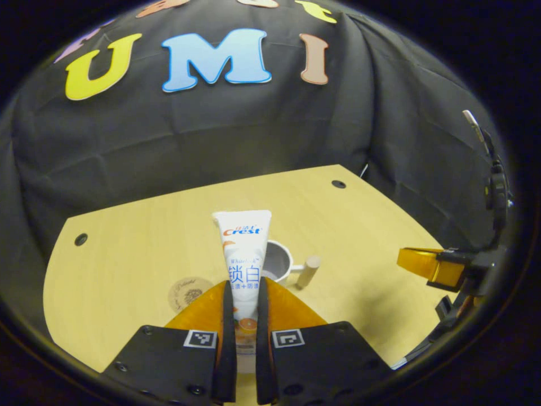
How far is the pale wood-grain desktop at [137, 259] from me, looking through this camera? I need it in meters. I'd estimate 0.306 meters.
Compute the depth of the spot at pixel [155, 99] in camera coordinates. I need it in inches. Looks like 16.8 inches.
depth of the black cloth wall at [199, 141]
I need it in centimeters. Depth: 58.0 centimeters.
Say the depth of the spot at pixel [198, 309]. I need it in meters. Approximately 0.088 meters.
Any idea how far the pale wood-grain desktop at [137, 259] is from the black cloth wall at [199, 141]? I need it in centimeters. Looks like 49.0 centimeters.
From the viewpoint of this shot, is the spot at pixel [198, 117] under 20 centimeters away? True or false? False.
